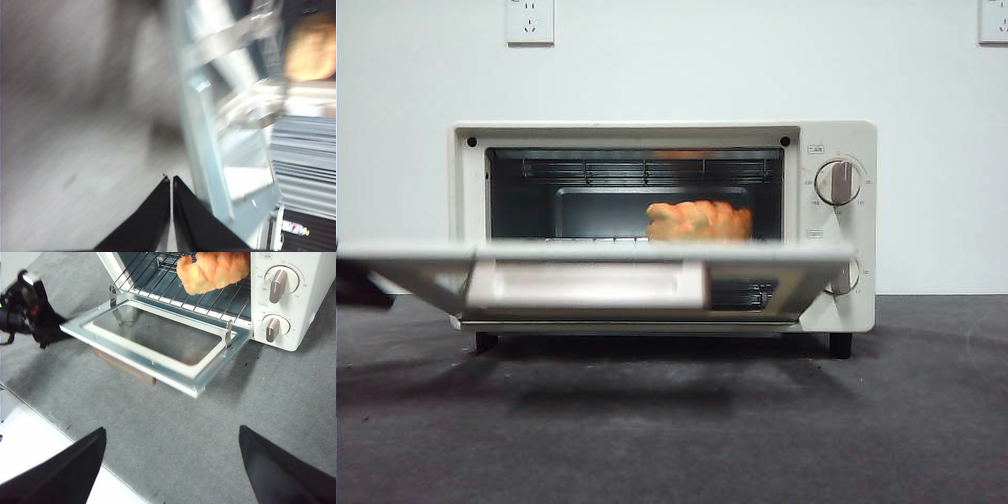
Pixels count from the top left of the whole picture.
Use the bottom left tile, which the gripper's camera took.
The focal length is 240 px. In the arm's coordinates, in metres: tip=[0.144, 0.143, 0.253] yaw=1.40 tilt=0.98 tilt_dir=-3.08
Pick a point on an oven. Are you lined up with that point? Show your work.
Oven: at (304, 310)
Where the gripper would land if it went straight down: (230, 491)
Error right in the picture ~ 0.123 m
Error up in the picture ~ 0.176 m
Picture right, in the arm's axes = (cos(yaw), sin(yaw)) = (cos(1.40), sin(1.40)) = (0.170, 0.985)
Picture up, in the arm's axes = (-sin(yaw), cos(yaw)) = (-0.985, 0.170)
Move = error right * picture right + error up * picture up = 0.123 * (0.170, 0.985) + 0.176 * (-0.985, 0.170) = (-0.152, 0.151) m
New position = tip + move = (0.144, 0.143) + (-0.152, 0.151) = (-0.008, 0.294) m
Distance to move = sqrt((-0.152)**2 + 0.151**2) = 0.214 m
Lined up (within 0.02 m)? 0.214 >= 0.02, so no
